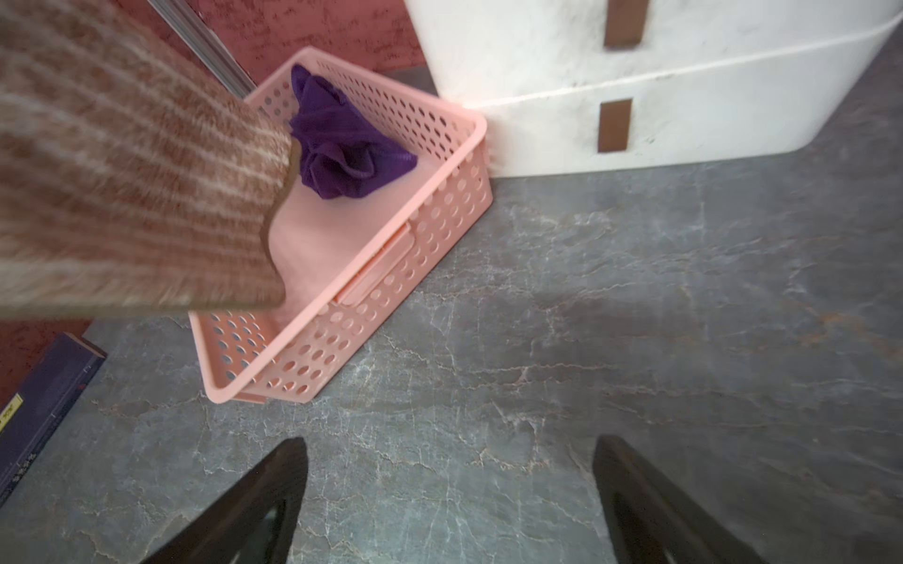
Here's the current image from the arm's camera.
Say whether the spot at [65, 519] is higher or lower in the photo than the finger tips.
lower
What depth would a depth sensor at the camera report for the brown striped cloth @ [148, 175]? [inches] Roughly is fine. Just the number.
7
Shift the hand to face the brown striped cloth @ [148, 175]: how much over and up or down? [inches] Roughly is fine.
6 left, 2 up
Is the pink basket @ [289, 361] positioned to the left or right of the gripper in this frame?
left
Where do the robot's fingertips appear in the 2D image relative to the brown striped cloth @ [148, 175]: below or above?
below
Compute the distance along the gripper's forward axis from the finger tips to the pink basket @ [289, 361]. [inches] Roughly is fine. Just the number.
5
